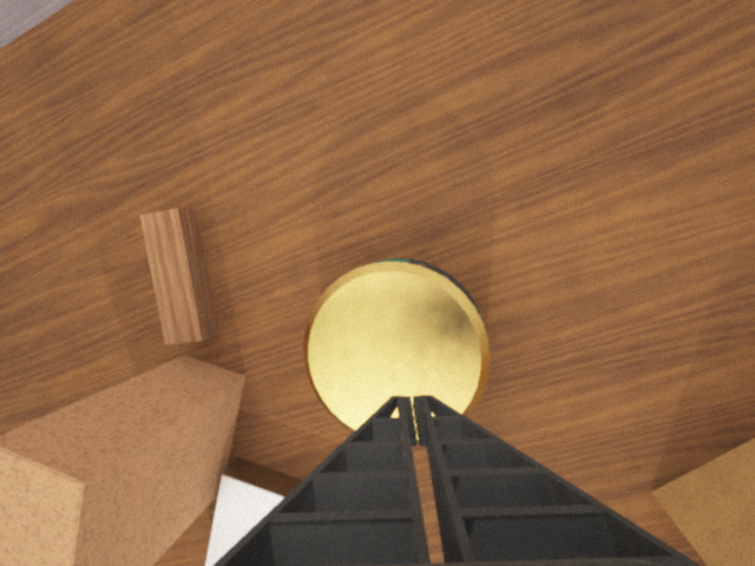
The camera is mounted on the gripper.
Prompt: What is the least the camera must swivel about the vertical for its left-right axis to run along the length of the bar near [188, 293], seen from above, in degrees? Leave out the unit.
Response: 82

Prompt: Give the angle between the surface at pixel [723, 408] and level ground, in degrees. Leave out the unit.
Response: 0

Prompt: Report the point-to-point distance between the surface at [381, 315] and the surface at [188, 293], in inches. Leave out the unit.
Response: 4

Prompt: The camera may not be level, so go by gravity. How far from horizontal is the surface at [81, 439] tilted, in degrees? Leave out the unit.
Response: 90

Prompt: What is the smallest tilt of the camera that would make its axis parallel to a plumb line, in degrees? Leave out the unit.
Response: 13

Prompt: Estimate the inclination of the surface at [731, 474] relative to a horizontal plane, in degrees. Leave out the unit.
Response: 90

